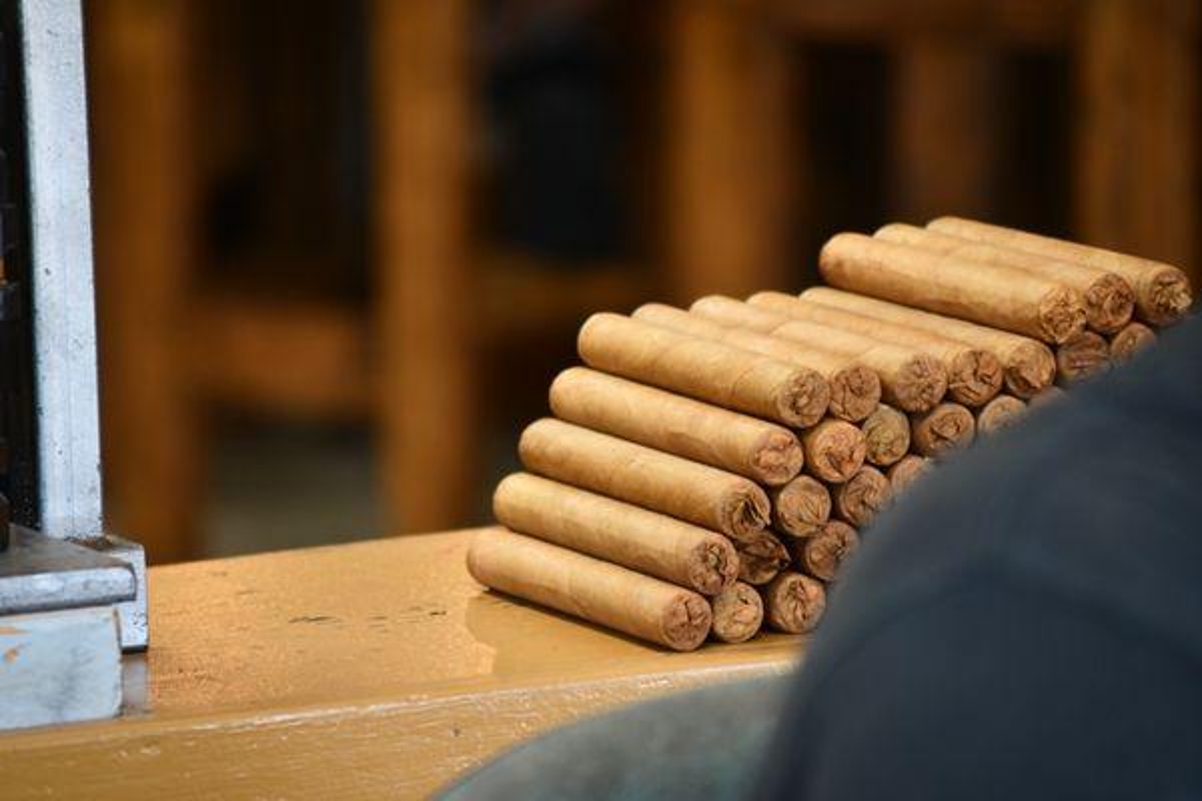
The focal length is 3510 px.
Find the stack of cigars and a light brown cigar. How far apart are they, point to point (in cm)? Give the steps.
Stack of cigars: at (792, 423), depth ≈ 130.0 cm
Light brown cigar: at (954, 287), depth ≈ 135.8 cm
Gap in the image plane ≈ 8.4 cm
Depth gap = 135.8 − 130.0 = 5.8 cm
Straight-line distance = √(gap in the image plane² + depth gap²) = √(8.4² + 5.8²) = 10.2 cm
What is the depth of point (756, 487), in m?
1.298
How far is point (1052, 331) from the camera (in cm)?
132.4
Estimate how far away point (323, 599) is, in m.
1.388
